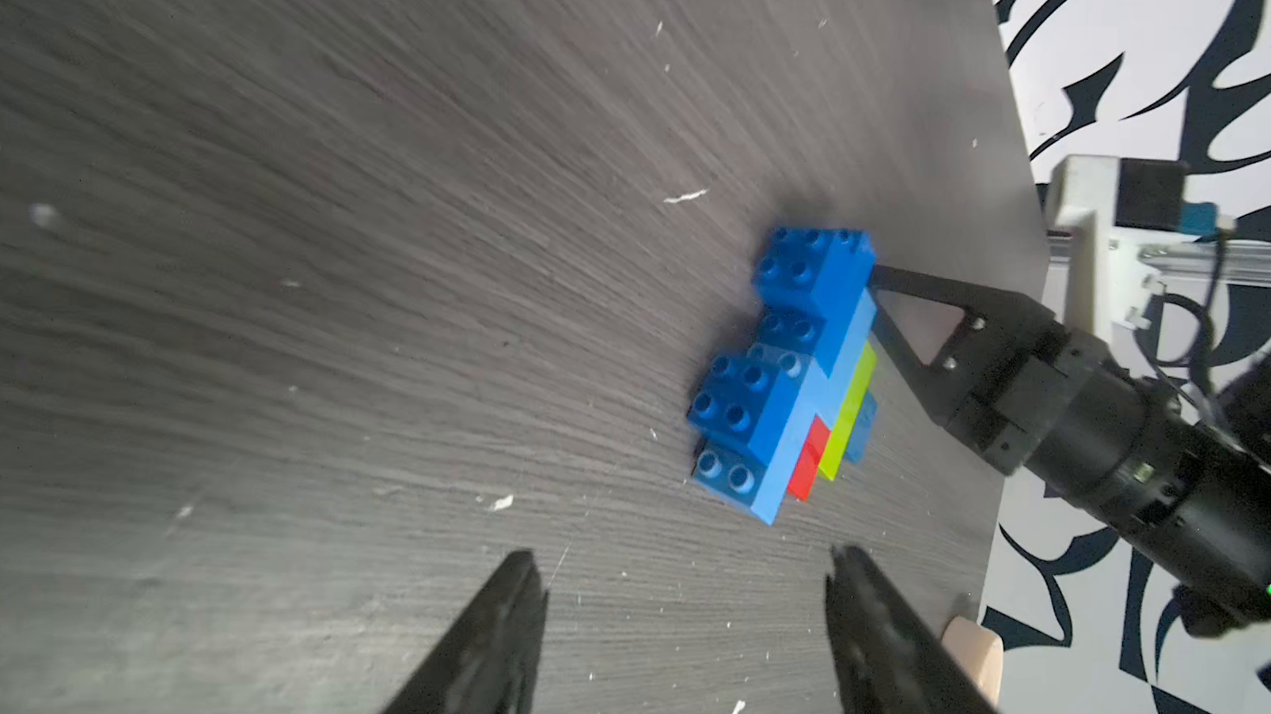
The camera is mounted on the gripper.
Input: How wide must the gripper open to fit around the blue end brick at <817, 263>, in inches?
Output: 1.8 in
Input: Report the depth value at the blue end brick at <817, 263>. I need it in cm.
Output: 22.7 cm
